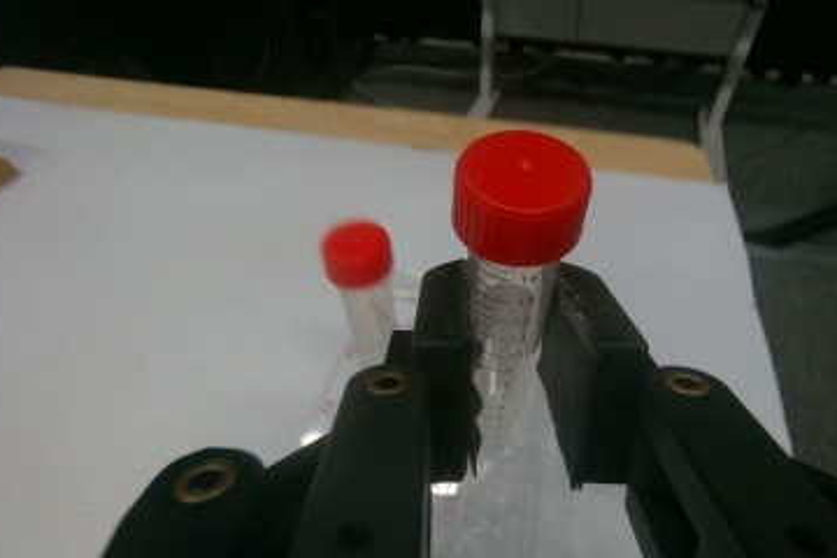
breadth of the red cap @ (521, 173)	1.7 centimetres
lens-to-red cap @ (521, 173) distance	6.2 centimetres
